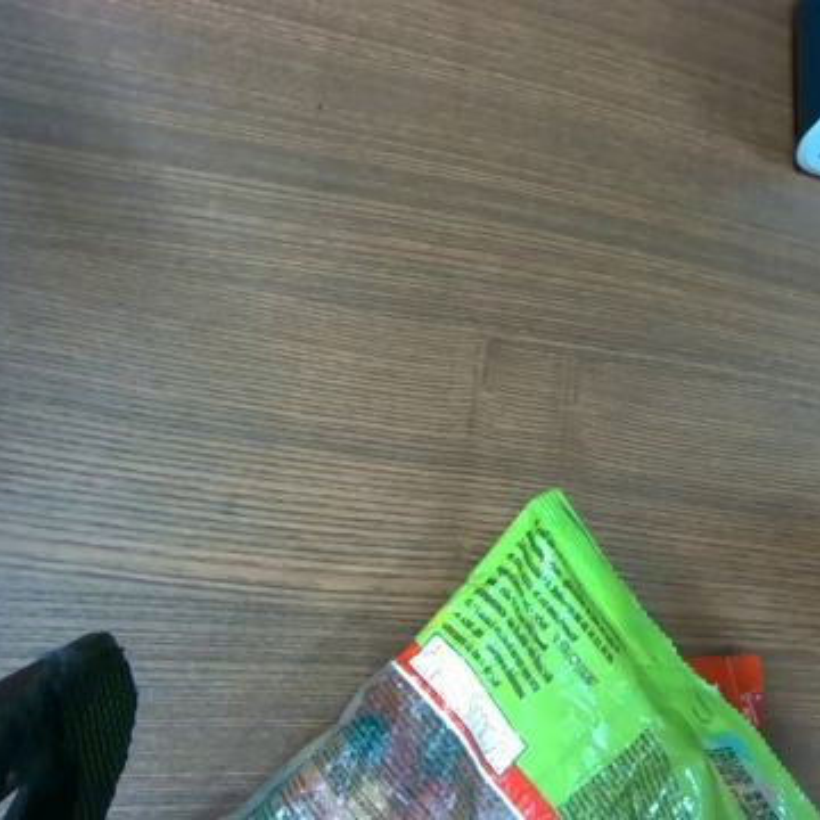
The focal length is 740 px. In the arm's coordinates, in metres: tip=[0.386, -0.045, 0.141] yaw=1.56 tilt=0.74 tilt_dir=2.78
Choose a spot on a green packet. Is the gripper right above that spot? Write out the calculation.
Green packet: at (538, 716)
Going straight down, the gripper lands at: (357, 622)
Gap right in the picture ~ 0.053 m
Gap up in the picture ~ -0.026 m
Picture right, in the arm's axes = (cos(yaw), sin(yaw)) = (cos(1.56), sin(1.56)) = (0.011, 1.000)
Picture up, in the arm's axes = (-sin(yaw), cos(yaw)) = (-1.000, 0.011)
Move = gap right * picture right + gap up * picture up = 0.053 * (0.011, 1.000) + (-0.026) * (-1.000, 0.011) = (0.027, 0.053) m
Goal = tip + move = (0.386, -0.045) + (0.027, 0.053) = (0.413, 0.008) m
Distance to move = sqrt(0.027**2 + 0.053**2) = 0.059 m
Lined up (within 0.02 m)? 0.059 >= 0.02, so no
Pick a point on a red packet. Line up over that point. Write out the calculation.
Red packet: at (732, 670)
Going straight down, the gripper lands at: (357, 622)
Gap right in the picture ~ 0.136 m
Gap up in the picture ~ -0.018 m
Picture right, in the arm's axes = (cos(yaw), sin(yaw)) = (cos(1.56), sin(1.56)) = (0.011, 1.000)
Picture up, in the arm's axes = (-sin(yaw), cos(yaw)) = (-1.000, 0.011)
Move = gap right * picture right + gap up * picture up = 0.136 * (0.011, 1.000) + (-0.018) * (-1.000, 0.011) = (0.019, 0.136) m
Goal = tip + move = (0.386, -0.045) + (0.019, 0.136) = (0.405, 0.091) m
Distance to move = sqrt(0.019**2 + 0.136**2) = 0.137 m
Already lined up (within 0.02 m)? 0.137 >= 0.02, so no
